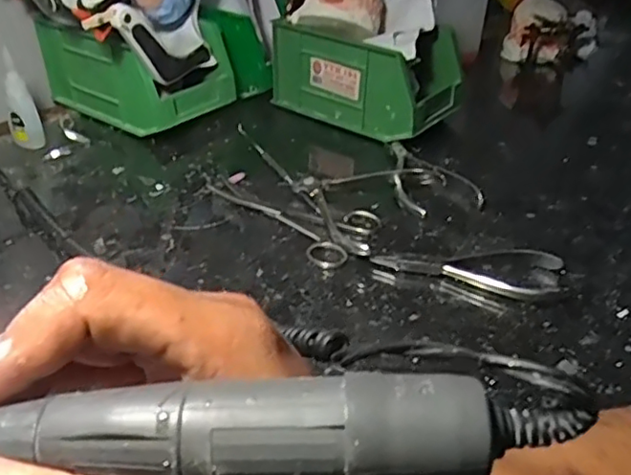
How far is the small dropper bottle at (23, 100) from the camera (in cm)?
53.8
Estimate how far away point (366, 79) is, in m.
0.58
